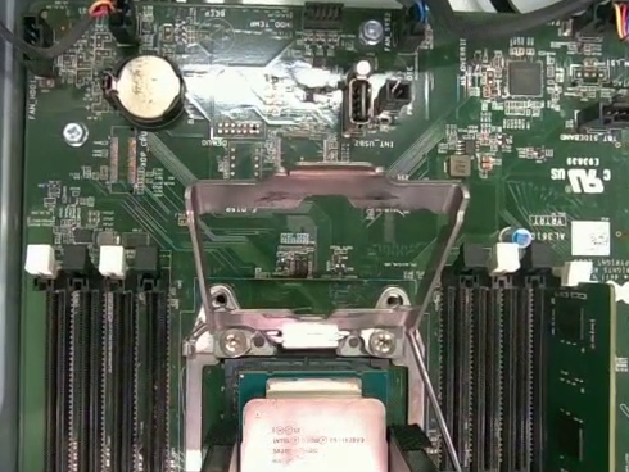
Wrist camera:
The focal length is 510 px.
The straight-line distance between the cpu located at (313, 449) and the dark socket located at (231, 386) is 0.03 m.
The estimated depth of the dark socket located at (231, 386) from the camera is 0.16 m.
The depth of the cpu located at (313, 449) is 0.14 m.
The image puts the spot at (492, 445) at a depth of 0.16 m.
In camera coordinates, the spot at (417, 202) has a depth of 0.17 m.
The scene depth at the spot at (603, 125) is 0.17 m.
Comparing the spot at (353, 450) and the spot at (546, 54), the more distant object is the spot at (546, 54).
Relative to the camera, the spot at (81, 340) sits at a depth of 0.15 m.
